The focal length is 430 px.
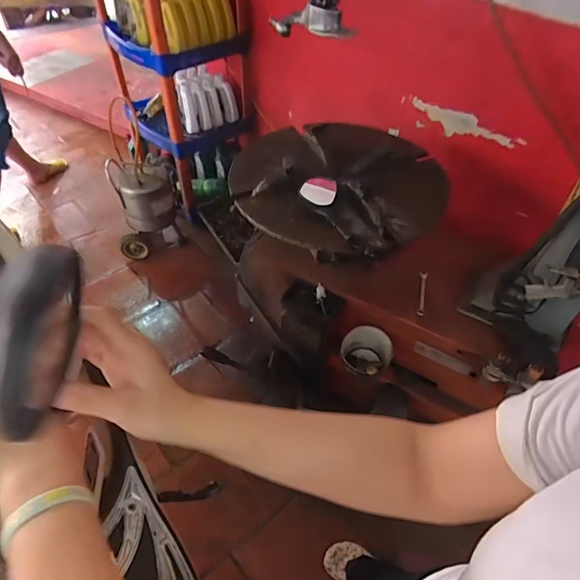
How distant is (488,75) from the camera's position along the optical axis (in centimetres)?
102.6

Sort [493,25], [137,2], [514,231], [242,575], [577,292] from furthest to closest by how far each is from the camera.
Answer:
[137,2] → [514,231] → [242,575] → [493,25] → [577,292]

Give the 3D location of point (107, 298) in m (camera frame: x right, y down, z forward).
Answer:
(-0.852, 0.042, 1.992)

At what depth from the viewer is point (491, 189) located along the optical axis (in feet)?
3.939

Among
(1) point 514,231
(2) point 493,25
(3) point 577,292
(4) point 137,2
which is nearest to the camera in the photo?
(3) point 577,292

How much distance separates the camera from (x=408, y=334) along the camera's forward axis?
3.376 ft

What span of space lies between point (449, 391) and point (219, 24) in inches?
76.93

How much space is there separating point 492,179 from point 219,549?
4.095ft

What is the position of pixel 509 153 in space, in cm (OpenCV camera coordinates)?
(59.8, -37.2, 116.0)

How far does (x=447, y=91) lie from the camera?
1152mm

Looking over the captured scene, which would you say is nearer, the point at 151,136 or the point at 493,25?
the point at 493,25

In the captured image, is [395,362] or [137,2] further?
[137,2]

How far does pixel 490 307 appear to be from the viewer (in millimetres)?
1014

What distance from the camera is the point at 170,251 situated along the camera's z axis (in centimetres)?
196.3

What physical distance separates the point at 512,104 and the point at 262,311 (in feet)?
2.744

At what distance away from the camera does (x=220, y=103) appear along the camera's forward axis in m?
2.036

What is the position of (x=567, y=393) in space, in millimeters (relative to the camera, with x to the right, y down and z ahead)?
(184, 69, 282)

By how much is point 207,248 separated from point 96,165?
40.95 inches

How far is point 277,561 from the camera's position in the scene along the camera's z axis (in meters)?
1.140

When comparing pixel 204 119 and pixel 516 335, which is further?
pixel 204 119

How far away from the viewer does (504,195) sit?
121.3 centimetres

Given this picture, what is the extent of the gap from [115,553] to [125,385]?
79.6 centimetres

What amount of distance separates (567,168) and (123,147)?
2.329 m
